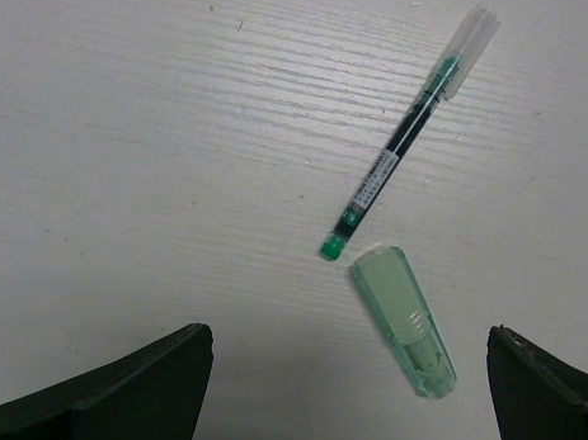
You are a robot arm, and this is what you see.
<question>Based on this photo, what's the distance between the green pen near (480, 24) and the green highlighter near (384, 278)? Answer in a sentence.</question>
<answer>The green highlighter near (384, 278) lies at a distance from the green pen near (480, 24) of about 13.3 cm.</answer>
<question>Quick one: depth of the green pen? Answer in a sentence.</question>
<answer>The distance between the camera and the green pen comes out to 24.2 cm.</answer>
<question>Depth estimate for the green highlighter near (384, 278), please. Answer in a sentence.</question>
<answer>Seen from the camera, the green highlighter near (384, 278) lies at a depth of 24.2 cm.</answer>
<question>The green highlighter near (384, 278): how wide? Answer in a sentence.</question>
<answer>To fit around the green highlighter near (384, 278), the fingers should spread 2.5 cm.</answer>
